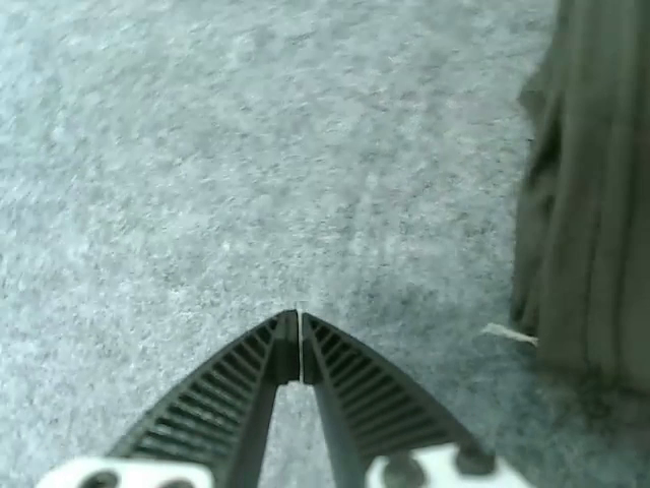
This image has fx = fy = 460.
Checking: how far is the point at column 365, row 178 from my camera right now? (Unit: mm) 169
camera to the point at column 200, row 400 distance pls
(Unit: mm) 94
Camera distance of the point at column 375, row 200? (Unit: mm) 167
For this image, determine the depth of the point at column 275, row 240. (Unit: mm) 172
